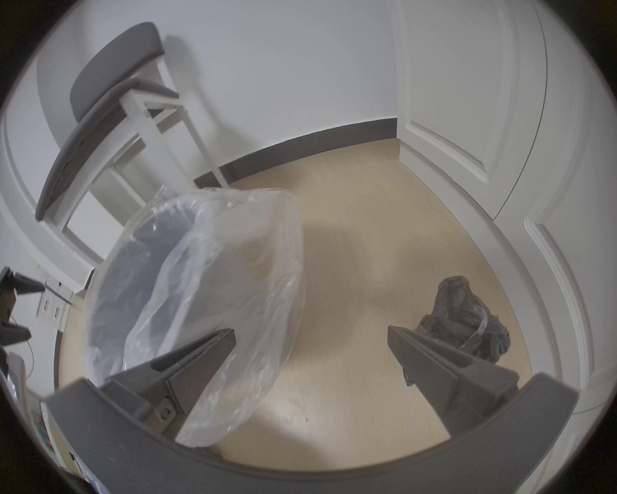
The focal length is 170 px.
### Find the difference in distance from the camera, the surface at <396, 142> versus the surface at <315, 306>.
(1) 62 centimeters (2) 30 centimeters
2

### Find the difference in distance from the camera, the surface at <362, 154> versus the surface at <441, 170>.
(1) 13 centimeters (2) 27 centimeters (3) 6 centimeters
2

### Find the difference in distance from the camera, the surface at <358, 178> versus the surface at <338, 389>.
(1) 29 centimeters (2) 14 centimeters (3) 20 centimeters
1

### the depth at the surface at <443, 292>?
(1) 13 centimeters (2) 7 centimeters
1

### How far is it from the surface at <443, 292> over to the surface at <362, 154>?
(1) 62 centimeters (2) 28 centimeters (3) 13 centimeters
1

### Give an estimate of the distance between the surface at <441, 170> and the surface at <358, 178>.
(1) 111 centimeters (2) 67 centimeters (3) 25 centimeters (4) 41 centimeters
3

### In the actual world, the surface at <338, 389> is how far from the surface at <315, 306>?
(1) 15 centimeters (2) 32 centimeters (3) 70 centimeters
1

